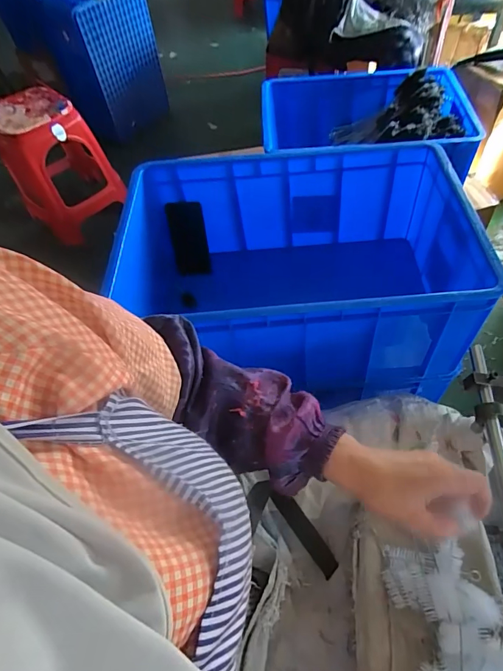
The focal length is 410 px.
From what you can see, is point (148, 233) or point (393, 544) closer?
point (393, 544)

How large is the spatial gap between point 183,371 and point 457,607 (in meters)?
0.375

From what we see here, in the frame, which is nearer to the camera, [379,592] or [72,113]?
[379,592]

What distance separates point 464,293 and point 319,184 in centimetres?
44.3

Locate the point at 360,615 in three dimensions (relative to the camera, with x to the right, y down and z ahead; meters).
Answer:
(0.130, 0.327, 0.453)

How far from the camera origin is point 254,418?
0.382 meters

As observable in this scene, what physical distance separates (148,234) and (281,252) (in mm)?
316

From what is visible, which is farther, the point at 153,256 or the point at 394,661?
the point at 153,256

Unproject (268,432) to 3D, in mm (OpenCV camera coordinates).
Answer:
(18, 88, 365)

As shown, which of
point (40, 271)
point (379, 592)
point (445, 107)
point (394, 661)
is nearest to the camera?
point (40, 271)

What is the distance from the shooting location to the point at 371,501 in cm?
34.4

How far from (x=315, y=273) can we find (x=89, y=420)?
88.8 centimetres

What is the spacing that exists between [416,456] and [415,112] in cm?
111.5

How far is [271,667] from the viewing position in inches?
18.53

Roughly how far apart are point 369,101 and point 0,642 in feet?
5.562

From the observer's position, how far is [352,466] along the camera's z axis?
356mm

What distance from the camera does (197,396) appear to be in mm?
381

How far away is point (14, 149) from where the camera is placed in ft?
5.353

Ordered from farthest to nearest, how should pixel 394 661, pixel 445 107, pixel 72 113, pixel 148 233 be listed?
pixel 72 113 > pixel 445 107 > pixel 148 233 > pixel 394 661

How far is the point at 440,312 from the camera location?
57.7 centimetres

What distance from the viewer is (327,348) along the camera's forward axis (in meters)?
0.662

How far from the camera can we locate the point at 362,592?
0.463 metres

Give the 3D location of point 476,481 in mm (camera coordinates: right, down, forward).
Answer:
(203, 131, 337)
